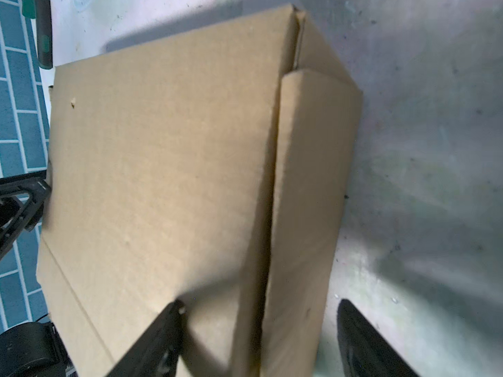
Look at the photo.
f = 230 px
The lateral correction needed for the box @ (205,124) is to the left.
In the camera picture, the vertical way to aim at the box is up.
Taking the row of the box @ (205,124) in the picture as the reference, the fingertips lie below it.
